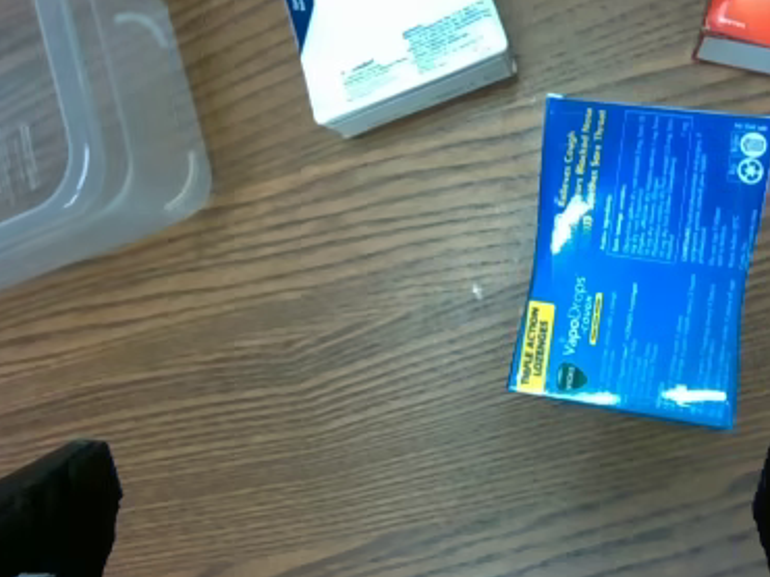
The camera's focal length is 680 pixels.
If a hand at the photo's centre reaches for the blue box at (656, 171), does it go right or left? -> right
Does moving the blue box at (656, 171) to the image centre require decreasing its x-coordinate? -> yes
